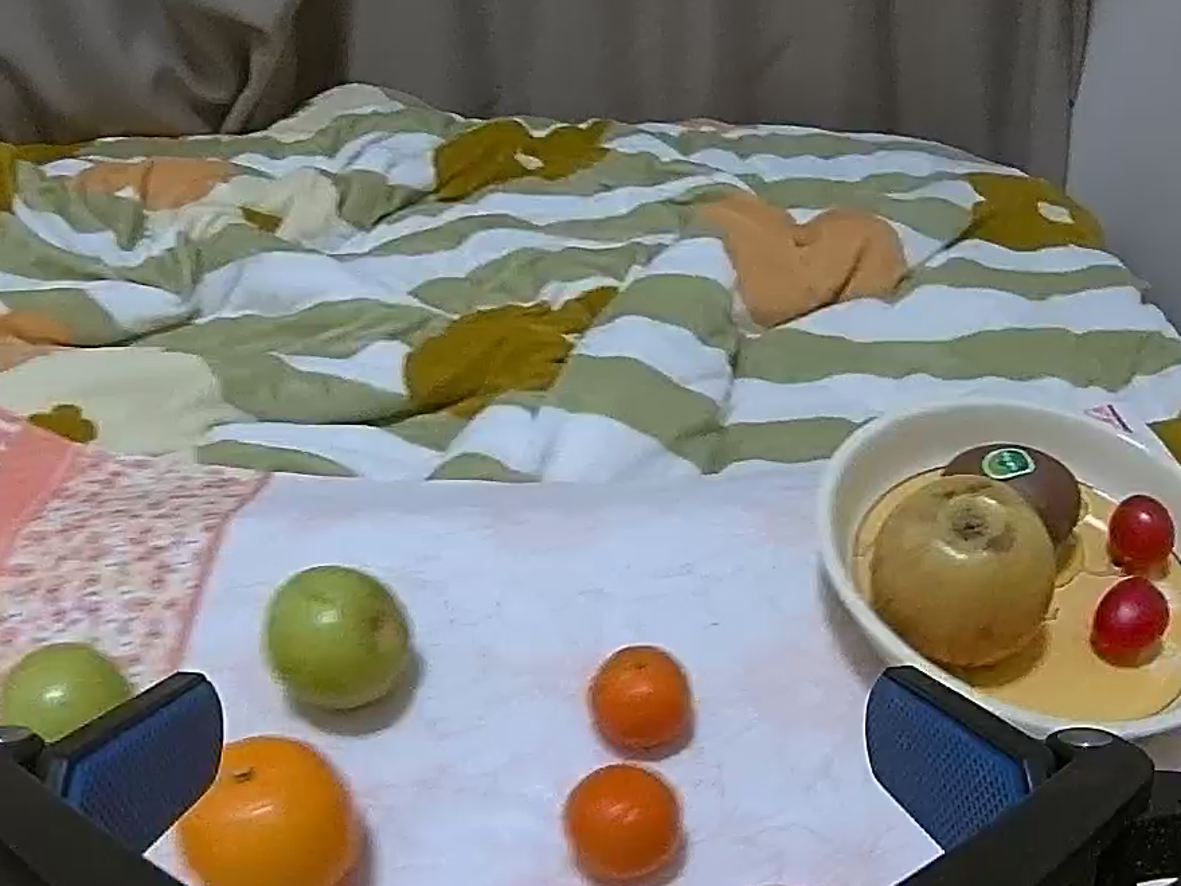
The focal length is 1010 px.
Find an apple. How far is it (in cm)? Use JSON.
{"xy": [339, 633], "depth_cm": 33.9}
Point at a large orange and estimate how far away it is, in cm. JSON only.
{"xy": [272, 834], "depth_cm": 27.3}
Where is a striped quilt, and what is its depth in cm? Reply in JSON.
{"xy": [383, 288], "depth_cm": 94.5}
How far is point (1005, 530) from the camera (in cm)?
33.3
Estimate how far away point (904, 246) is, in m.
0.999
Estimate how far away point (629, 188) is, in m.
1.137
